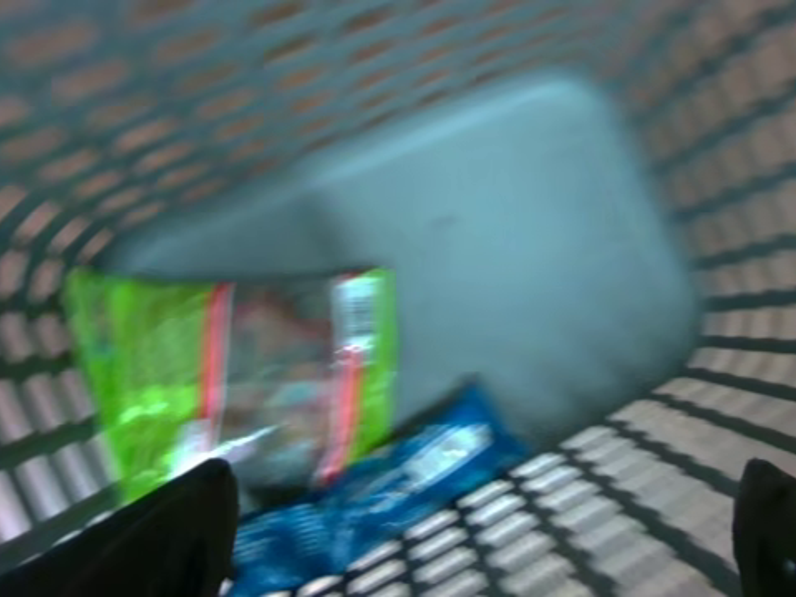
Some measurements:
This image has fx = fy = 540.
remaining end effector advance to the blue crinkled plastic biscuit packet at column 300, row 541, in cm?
approximately 13 centimeters
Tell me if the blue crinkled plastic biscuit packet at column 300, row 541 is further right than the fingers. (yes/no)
no
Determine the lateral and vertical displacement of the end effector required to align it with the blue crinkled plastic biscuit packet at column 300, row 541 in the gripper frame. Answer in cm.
10 centimeters to the left; 17 centimeters down
